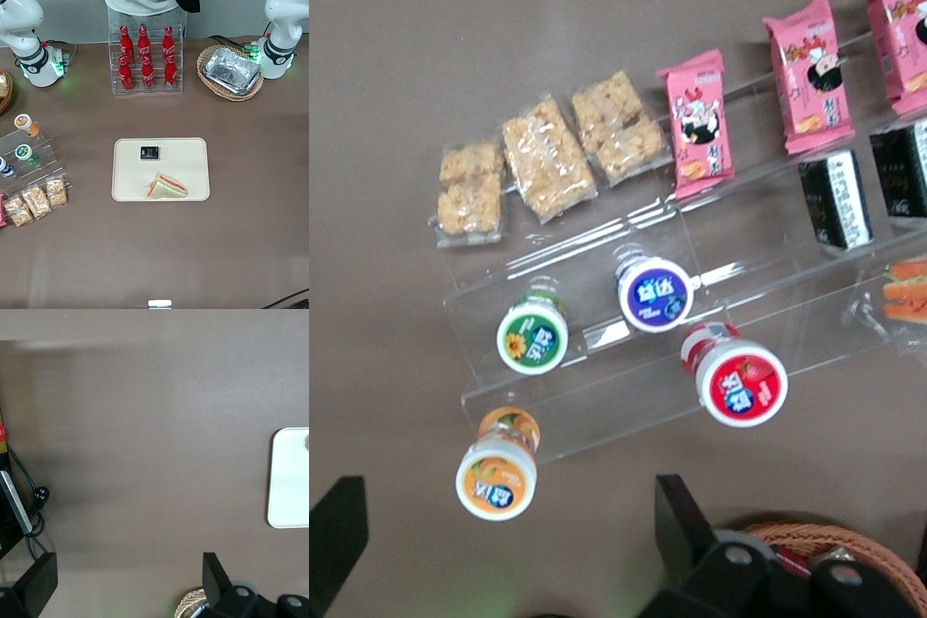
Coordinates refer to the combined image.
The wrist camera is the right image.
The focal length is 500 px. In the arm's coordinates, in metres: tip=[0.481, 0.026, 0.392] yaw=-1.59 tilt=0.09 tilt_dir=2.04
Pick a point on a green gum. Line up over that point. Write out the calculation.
Green gum: at (532, 334)
Spot straight below the gripper: (559, 327)
Offset right in the picture: about -0.021 m
Offset up in the picture: about -0.005 m
Picture right, in the arm's axes = (cos(yaw), sin(yaw)) = (cos(-1.59), sin(-1.59)) = (-0.019, -1.000)
Picture up, in the arm's axes = (-sin(yaw), cos(yaw)) = (1.000, -0.019)
Move = offset right * picture right + offset up * picture up = -0.021 * (-0.019, -1.000) + (-0.005) * (1.000, -0.019) = (-0.005, 0.021) m
Goal = tip + move = (0.481, 0.026) + (-0.005, 0.021) = (0.476, 0.047) m
Distance to move = sqrt((-0.005)^2 + 0.021^2) = 0.022 m
Lined up already (within 0.02 m)? 0.022 >= 0.02, so no
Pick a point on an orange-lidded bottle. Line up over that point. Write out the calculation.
Orange-lidded bottle: at (498, 473)
Spot straight below the gripper: (559, 327)
Offset right in the picture: about -0.038 m
Offset up in the picture: about -0.088 m
Picture right, in the arm's axes = (cos(yaw), sin(yaw)) = (cos(-1.59), sin(-1.59)) = (-0.019, -1.000)
Picture up, in the arm's axes = (-sin(yaw), cos(yaw)) = (1.000, -0.019)
Move = offset right * picture right + offset up * picture up = -0.038 * (-0.019, -1.000) + (-0.088) * (1.000, -0.019) = (-0.087, 0.040) m
Goal = tip + move = (0.481, 0.026) + (-0.087, 0.040) = (0.394, 0.066) m
Distance to move = sqrt((-0.087)^2 + 0.040^2) = 0.096 m
Lined up already (within 0.02 m)? 0.096 >= 0.02, so no
